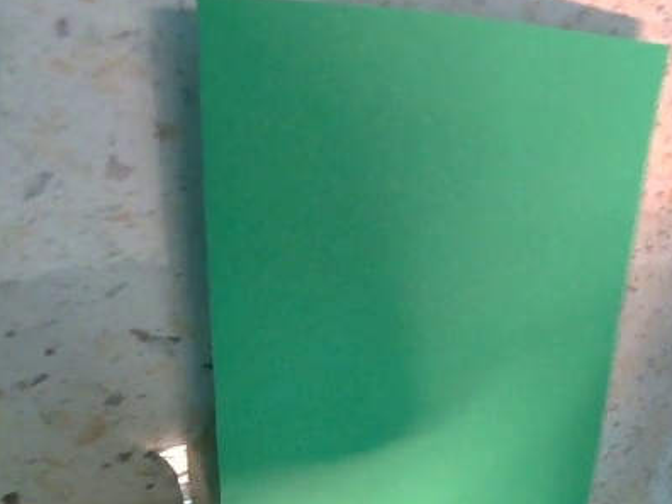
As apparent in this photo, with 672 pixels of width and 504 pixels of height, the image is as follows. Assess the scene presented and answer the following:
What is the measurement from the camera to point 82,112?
0.078 meters

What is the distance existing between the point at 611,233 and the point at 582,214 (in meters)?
0.011

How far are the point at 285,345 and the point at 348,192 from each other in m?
0.024

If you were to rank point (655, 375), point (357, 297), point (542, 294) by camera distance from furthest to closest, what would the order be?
point (655, 375)
point (542, 294)
point (357, 297)

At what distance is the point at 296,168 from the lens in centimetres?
9.1

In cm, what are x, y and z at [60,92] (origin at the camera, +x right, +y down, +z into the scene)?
(-3.1, -1.8, 7.7)

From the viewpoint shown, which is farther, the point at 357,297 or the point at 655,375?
the point at 655,375

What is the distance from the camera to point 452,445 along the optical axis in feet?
0.392

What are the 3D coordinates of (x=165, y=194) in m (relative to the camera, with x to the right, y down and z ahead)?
(-0.021, -0.007, 0.085)

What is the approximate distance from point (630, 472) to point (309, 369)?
4.57 inches

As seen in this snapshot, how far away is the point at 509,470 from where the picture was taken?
13.1 cm

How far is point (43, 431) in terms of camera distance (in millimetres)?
82

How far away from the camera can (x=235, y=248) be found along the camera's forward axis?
0.088 m

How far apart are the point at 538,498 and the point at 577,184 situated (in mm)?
68

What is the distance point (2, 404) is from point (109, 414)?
0.042 ft

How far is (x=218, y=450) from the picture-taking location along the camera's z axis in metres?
0.096

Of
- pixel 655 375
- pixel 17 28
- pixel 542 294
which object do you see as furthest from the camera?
pixel 655 375

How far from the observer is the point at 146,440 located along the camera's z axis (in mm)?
90

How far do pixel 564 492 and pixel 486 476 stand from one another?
3.0 cm

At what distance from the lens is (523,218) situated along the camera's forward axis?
11.7 centimetres

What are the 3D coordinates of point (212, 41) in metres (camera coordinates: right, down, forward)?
(-0.015, -0.025, 0.082)

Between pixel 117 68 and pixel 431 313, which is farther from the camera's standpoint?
pixel 431 313

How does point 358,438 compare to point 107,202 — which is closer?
point 107,202
